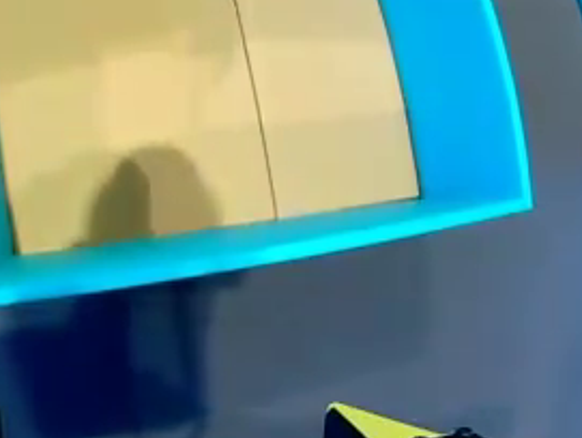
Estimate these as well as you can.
Query: depth check: the surface at (86, 333) vs the surface at (252, 252), which is farther
Result: the surface at (86, 333)
Query: For the surface at (516, 288) and the surface at (151, 402), which is farther from the camera?
Result: the surface at (516, 288)
Query: At what distance from the camera does the surface at (54, 374) appear? [centimetres]
Result: 32 cm
Query: What's the as-the-crow-flies distance from the surface at (149, 172) to the surface at (86, 333)? [centimetres]
Result: 14 cm
